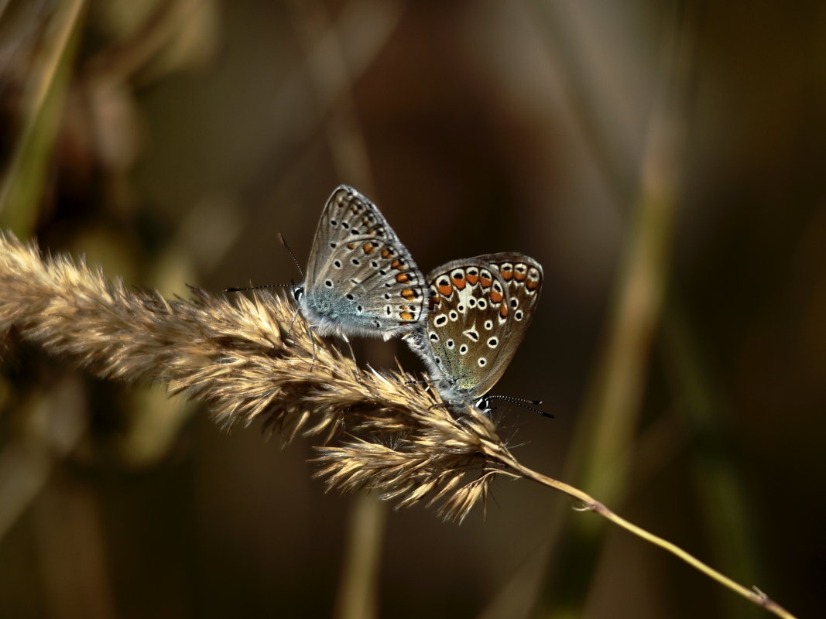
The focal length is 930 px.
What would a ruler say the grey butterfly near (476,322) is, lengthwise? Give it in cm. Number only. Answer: 1.7
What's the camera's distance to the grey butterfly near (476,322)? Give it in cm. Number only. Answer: 9.7
